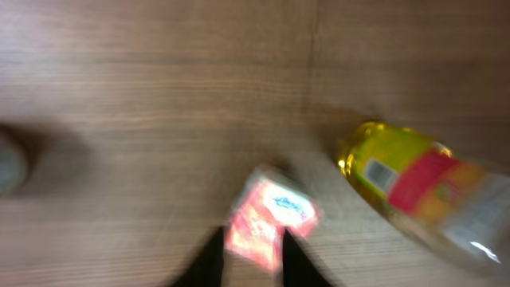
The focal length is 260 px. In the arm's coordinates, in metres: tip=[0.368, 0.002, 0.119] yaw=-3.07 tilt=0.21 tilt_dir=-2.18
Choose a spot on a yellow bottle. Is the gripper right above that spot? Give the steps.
Yellow bottle: at (440, 198)
Spot straight below the gripper: (232, 145)
Error right in the picture: about 0.107 m
Error up in the picture: about -0.006 m
Picture right, in the arm's axes = (cos(yaw), sin(yaw)) = (cos(-3.07), sin(-3.07)) = (-0.997, -0.072)
Picture up, in the arm's axes = (-sin(yaw), cos(yaw)) = (0.072, -0.997)
Move = error right * picture right + error up * picture up = 0.107 * (-0.997, -0.072) + (-0.006) * (0.072, -0.997) = (-0.107, -0.002) m
Goal = tip + move = (0.368, 0.002) + (-0.107, -0.002) = (0.261, 0.000) m
Distance to move = sqrt((-0.107)^2 + (-0.002)^2) = 0.107 m
Lined up (within 0.02 m)? 0.107 >= 0.02, so no
